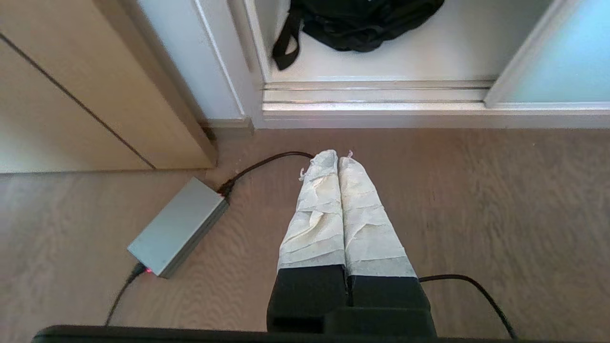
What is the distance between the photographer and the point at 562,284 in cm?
66.1

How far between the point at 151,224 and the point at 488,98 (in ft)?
2.834

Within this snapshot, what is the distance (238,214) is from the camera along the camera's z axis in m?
0.764

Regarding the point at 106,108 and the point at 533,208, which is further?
the point at 533,208

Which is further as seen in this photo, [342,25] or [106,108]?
[342,25]

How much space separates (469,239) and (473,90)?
38.1 centimetres

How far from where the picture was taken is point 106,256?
74.0cm

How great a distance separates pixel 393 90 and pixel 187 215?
1.967ft

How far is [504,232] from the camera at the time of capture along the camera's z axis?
71.3cm

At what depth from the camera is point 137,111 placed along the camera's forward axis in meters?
0.565

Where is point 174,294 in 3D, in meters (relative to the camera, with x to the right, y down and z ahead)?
(-0.296, 0.267, 0.694)

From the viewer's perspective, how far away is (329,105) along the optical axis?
2.632 feet

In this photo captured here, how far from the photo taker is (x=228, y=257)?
722 mm

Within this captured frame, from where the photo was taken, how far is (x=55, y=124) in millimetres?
602

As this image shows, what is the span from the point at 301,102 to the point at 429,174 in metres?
0.378

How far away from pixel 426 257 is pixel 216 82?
0.607 meters

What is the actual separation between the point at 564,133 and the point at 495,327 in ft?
1.798

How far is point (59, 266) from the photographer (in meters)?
0.737

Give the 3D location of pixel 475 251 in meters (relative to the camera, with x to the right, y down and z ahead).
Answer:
(0.386, 0.171, 0.699)

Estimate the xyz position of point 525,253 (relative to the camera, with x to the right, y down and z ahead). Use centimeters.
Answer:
(49.6, 17.5, 69.1)

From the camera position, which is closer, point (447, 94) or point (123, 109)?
point (123, 109)
